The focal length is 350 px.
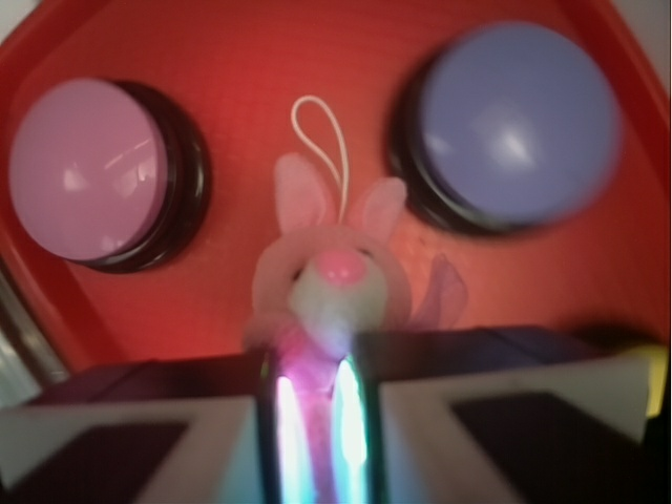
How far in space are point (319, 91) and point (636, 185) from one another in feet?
0.475

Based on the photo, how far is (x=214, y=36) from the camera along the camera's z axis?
0.147m

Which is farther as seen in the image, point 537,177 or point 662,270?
point 662,270

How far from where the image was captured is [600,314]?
14.4 cm

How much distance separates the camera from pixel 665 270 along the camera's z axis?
14.0 cm

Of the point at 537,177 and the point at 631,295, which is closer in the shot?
the point at 537,177

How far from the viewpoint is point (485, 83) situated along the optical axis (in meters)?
0.109

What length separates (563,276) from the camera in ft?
0.473

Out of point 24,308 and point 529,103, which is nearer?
point 529,103

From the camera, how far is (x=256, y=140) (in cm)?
14.8

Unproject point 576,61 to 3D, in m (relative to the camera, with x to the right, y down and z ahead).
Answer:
(0.088, -0.067, 0.108)

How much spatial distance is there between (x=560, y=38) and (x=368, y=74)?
0.234ft

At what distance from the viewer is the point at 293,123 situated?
0.147 meters

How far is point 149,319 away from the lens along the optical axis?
160mm

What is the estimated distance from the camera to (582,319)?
0.144 m

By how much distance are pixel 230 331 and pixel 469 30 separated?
0.545 feet

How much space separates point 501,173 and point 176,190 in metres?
0.116

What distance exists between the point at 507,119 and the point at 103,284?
18.2 centimetres

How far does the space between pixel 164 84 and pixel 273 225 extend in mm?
81

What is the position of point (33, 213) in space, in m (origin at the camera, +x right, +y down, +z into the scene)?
(-0.114, -0.017, 0.129)

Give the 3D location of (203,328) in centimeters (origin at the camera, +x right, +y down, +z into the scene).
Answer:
(-5.3, 3.2, 15.7)
